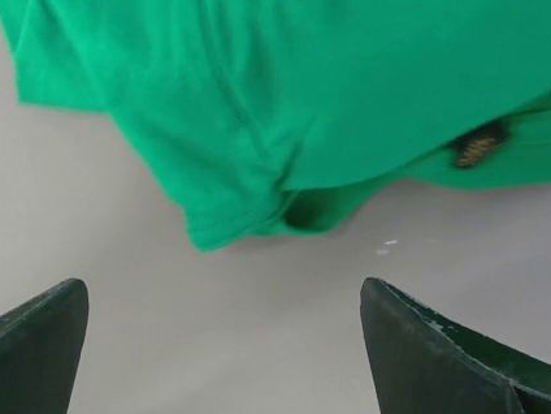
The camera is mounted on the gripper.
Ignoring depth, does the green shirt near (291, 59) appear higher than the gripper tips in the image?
Yes.
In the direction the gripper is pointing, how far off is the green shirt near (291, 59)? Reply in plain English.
Estimated 55 millimeters.
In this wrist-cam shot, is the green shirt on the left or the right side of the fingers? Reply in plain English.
Looks like right.
